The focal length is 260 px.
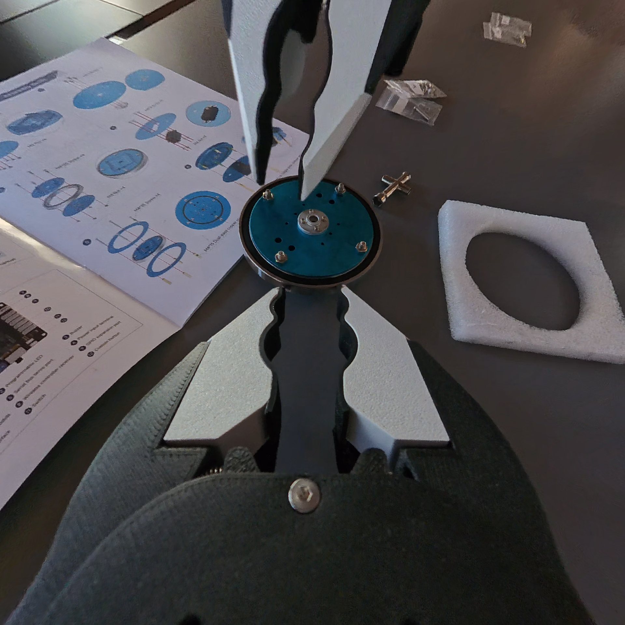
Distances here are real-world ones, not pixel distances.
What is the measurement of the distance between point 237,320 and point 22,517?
13.3 centimetres

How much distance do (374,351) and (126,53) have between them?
399mm

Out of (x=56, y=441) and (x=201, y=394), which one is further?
(x=56, y=441)

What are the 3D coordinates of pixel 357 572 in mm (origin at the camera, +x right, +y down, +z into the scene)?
(7, 41, 41)

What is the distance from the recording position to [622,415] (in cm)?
16.3

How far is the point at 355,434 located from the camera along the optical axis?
72mm

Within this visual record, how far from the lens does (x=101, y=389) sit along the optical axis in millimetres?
130

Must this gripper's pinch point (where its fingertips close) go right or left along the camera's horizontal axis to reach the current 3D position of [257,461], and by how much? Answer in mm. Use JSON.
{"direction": "left", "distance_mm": 27}

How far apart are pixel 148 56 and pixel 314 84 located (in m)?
0.18

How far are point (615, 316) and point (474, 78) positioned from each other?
324 mm

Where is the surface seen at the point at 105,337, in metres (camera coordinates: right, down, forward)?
(-0.113, 0.014, 0.144)

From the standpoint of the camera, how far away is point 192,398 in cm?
7.4

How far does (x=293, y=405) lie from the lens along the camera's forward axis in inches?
5.83

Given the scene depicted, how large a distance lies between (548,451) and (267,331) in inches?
6.95

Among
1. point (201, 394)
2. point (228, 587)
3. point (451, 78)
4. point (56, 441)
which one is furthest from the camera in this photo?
point (451, 78)

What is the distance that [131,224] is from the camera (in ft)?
0.61

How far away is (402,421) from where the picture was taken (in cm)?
6.7

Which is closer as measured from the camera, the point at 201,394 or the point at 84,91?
the point at 201,394

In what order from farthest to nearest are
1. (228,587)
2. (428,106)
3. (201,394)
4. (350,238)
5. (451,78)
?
1. (451,78)
2. (428,106)
3. (350,238)
4. (201,394)
5. (228,587)

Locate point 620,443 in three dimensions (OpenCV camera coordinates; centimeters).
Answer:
(18.3, 7.8, 15.6)

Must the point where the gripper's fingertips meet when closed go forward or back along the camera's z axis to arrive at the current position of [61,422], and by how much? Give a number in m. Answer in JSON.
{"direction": "back", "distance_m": 0.031}

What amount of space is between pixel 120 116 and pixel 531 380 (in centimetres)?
38.4

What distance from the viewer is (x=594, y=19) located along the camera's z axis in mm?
442

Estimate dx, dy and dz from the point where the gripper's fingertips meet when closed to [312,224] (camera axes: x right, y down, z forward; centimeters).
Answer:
(0.0, -4.1, 1.3)

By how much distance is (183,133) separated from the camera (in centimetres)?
23.1

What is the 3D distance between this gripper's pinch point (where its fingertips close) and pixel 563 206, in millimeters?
260

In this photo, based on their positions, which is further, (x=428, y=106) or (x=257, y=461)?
(x=428, y=106)
